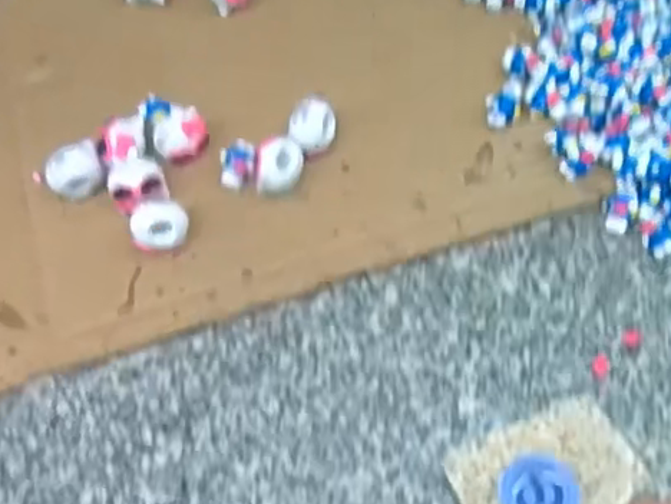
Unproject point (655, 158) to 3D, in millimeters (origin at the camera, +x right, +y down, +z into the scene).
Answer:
(146, -42, 377)

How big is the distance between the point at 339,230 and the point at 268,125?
6.8 cm

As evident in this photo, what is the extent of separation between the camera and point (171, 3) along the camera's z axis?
459 mm

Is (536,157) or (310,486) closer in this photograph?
(310,486)

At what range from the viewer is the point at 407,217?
39.5 cm

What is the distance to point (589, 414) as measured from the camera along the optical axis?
34.5 cm

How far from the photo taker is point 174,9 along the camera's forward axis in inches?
18.06

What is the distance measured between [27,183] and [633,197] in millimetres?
292

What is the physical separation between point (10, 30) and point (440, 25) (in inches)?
9.18

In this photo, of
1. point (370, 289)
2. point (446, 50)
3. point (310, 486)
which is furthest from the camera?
point (446, 50)

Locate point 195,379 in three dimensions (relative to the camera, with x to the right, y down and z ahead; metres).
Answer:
(-0.061, 0.056, 0.369)

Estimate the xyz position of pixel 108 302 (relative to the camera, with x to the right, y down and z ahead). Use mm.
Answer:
(-104, 23, 384)

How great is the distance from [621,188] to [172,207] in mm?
210

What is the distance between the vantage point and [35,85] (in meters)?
0.44

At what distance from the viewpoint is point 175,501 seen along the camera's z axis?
344 mm

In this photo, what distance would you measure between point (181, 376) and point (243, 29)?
19.5cm

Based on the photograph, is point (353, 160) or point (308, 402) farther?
point (353, 160)

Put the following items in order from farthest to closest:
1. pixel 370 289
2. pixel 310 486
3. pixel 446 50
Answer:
pixel 446 50 > pixel 370 289 > pixel 310 486

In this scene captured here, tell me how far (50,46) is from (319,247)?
0.19m

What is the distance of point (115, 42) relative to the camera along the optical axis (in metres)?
0.45

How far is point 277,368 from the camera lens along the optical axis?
0.37 meters

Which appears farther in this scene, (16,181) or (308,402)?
(16,181)

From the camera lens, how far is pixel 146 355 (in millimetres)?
375
